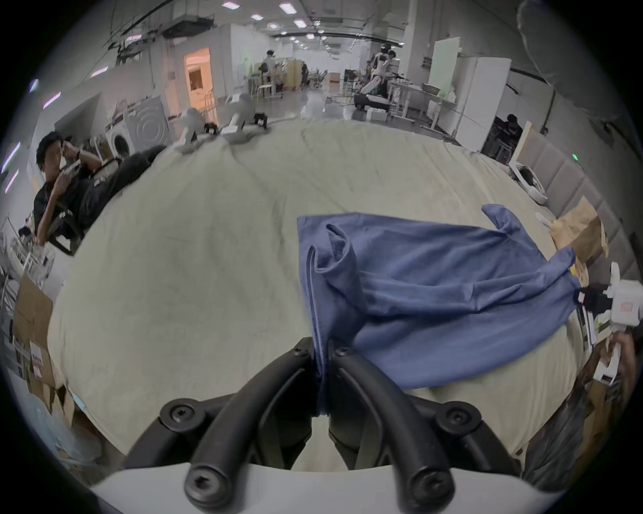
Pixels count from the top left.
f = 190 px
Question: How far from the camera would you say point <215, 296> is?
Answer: 0.221 meters

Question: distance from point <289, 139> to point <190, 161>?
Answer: 0.342 meters

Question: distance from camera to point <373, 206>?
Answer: 0.339 meters

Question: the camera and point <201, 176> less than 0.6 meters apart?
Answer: yes

